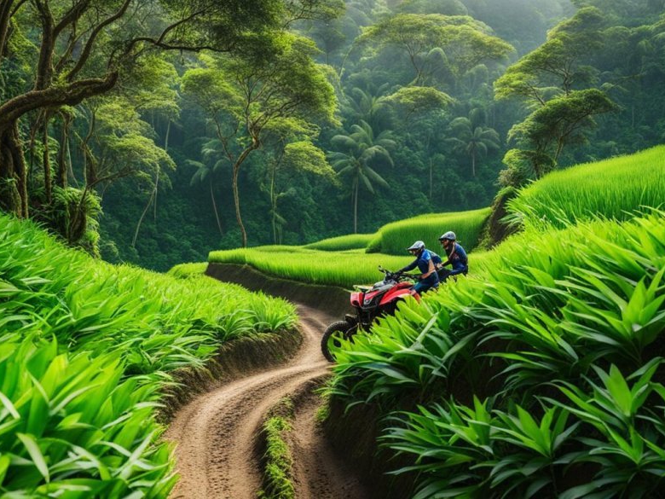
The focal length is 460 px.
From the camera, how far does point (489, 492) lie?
8.34ft

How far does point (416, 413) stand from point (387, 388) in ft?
1.04

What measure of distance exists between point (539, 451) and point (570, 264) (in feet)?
5.28

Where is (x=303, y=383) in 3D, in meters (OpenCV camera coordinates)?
(-0.41, 1.84, 6.29)

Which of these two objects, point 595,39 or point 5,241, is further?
point 595,39

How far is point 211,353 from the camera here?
253 inches

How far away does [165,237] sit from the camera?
138 feet

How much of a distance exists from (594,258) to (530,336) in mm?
852

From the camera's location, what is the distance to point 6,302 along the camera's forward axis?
12.7ft

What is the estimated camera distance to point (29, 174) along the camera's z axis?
41.2 ft

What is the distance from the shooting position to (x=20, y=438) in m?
1.61

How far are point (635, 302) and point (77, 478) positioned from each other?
285 centimetres

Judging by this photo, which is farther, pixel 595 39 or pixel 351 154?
pixel 351 154

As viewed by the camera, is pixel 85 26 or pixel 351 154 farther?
pixel 351 154

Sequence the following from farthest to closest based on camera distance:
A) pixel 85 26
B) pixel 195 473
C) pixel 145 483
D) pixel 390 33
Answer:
pixel 390 33 → pixel 85 26 → pixel 195 473 → pixel 145 483

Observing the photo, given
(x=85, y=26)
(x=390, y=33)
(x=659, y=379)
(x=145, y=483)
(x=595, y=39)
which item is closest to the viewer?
(x=145, y=483)

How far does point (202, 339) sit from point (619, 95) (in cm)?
4830

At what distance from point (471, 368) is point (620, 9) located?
5799 centimetres

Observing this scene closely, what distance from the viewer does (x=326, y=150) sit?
49.5 metres

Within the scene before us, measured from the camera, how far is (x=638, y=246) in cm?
302

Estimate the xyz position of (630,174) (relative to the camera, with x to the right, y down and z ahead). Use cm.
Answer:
(509, -128, 802)

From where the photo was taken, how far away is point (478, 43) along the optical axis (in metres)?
43.4

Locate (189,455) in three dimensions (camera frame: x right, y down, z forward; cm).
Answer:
(-134, 193, 426)
